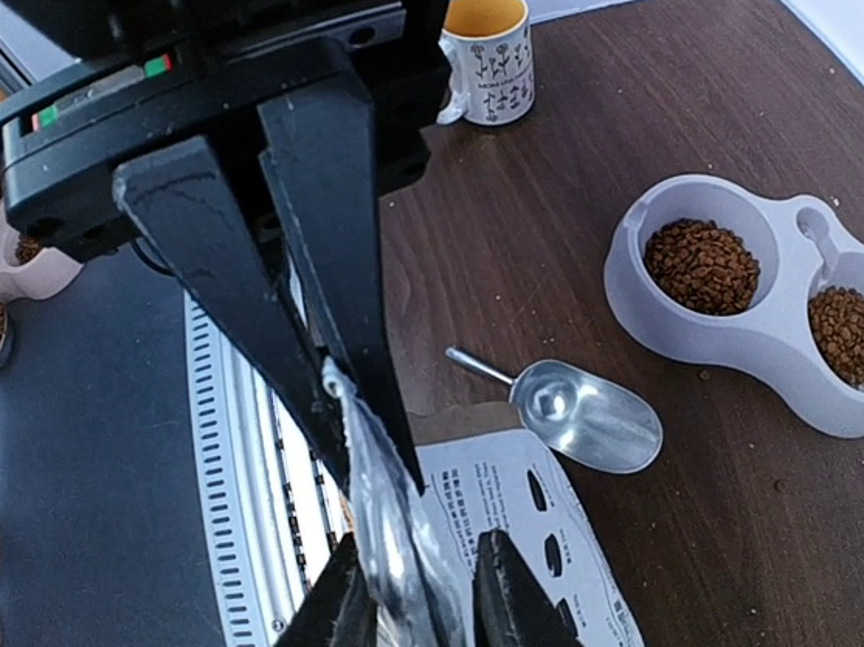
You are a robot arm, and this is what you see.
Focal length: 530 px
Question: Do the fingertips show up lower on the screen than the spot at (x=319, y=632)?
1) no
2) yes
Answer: 1

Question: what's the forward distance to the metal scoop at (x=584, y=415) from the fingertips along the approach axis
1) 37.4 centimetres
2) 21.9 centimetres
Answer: 2

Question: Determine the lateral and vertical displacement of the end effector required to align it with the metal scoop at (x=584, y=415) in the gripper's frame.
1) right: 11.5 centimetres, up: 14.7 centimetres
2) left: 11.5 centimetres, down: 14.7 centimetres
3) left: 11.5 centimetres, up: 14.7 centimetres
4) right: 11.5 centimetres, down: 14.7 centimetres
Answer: 4

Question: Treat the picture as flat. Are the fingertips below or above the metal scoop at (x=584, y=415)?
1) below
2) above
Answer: 1

